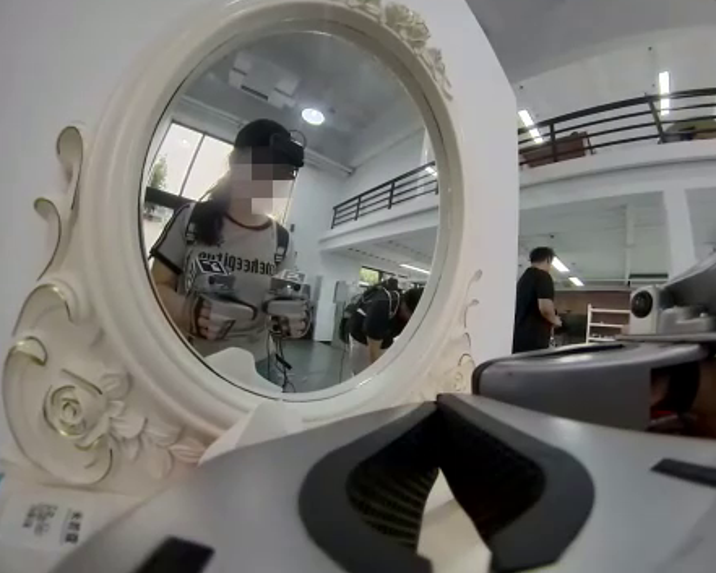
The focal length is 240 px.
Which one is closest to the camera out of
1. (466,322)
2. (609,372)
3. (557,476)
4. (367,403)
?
(557,476)

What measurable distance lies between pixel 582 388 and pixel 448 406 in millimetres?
54

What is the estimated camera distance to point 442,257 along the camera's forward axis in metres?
0.422

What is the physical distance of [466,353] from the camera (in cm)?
42.1

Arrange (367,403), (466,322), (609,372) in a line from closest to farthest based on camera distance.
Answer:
(609,372) < (367,403) < (466,322)

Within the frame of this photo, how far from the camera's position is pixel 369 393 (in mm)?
327

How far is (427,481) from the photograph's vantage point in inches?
3.38

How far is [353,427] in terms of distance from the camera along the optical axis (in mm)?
81

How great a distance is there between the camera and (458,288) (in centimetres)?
40.3

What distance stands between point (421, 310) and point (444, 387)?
5.41 inches

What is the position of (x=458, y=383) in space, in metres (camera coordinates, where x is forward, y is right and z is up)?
(0.401, 0.176, -0.181)

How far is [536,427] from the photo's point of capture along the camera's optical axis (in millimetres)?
59

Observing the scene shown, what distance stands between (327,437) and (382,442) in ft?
0.060

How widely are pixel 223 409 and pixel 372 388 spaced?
0.193 meters

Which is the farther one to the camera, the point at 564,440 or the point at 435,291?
the point at 435,291

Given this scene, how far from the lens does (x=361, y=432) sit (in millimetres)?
77

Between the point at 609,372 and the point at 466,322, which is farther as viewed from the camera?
the point at 466,322

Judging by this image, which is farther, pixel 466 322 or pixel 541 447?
pixel 466 322

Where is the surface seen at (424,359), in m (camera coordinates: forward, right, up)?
(0.363, 0.100, -0.116)

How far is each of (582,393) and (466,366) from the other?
0.392 metres

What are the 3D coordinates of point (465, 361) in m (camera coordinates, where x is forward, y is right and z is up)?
(0.417, 0.196, -0.143)

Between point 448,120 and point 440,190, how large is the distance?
0.142m

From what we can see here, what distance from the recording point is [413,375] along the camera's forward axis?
1.138ft
